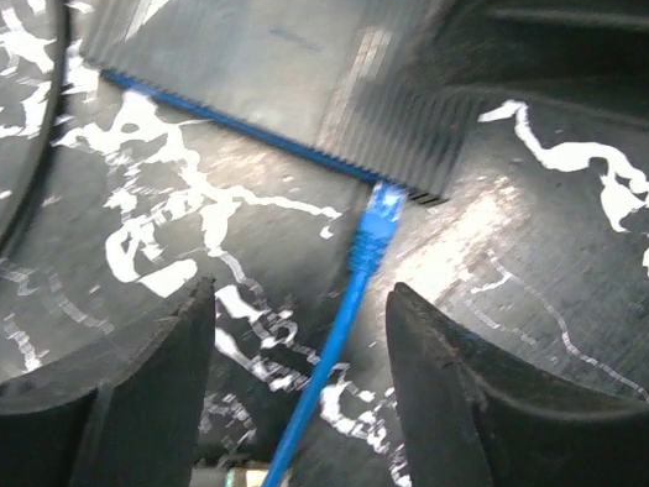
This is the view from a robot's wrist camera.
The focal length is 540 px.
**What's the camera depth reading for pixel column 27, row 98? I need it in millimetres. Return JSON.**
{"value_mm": 204}

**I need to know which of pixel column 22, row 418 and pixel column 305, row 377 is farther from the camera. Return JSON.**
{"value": "pixel column 305, row 377"}

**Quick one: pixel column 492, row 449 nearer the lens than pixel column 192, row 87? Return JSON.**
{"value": true}

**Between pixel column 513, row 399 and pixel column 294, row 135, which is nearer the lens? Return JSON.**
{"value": "pixel column 513, row 399"}

